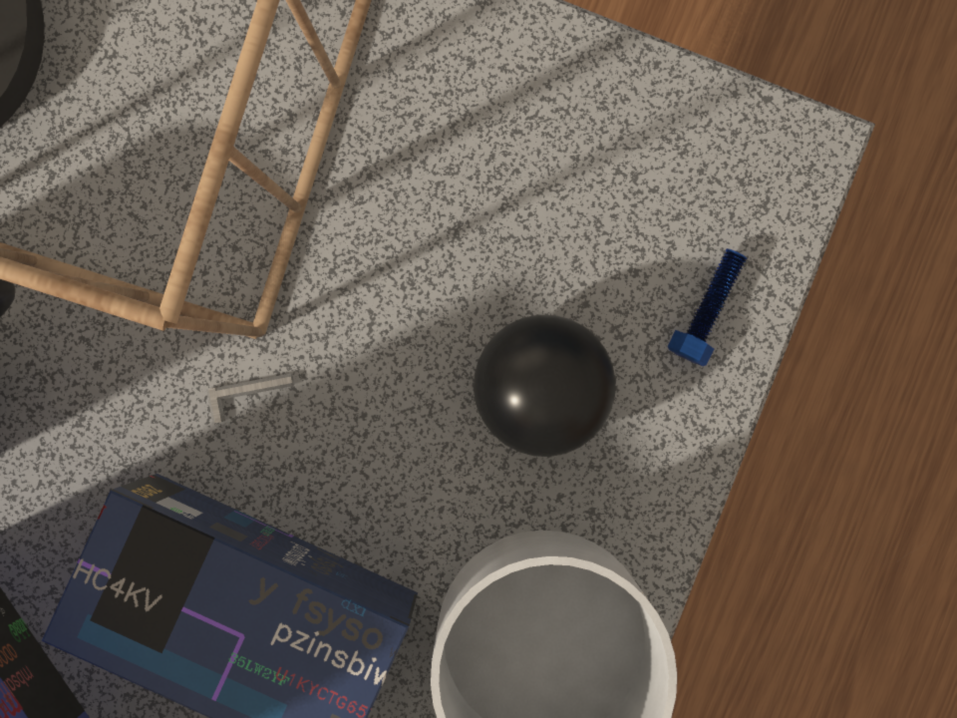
- Range to the ball near (544, 385)?
- 55.6 centimetres.
- Tell me the distance from the viewpoint to the box near (227, 609).
- 53.3 centimetres.
- distance camera point (502, 552)
- 56.9 centimetres.
- What's the distance to the bolt near (708, 311) from the camera position?
- 60.2 centimetres.
- depth of point (552, 11)
- 61.3 centimetres.
- Estimate the camera's range to the hex key near (242, 391).
- 60.8 centimetres.
- depth from camera for point (101, 541)
- 53.4 centimetres.
